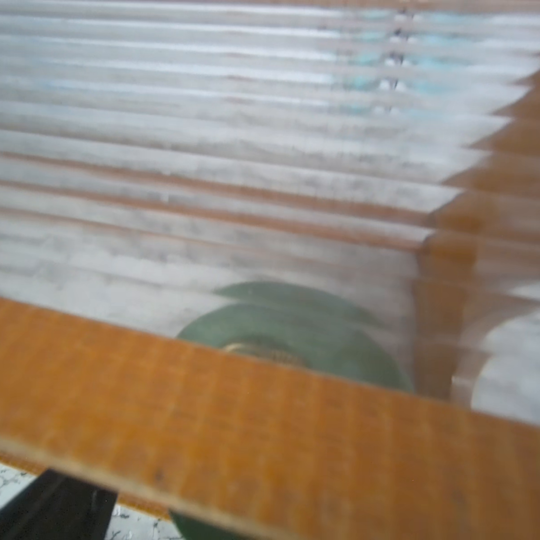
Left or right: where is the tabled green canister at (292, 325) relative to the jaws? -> Right.
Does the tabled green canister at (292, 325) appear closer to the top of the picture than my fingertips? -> Yes.
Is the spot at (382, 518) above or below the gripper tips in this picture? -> Below.
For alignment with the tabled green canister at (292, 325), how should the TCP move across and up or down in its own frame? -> 1.8 cm right, 3.3 cm down.
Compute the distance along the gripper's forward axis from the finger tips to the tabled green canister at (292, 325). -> ~10.1 cm.
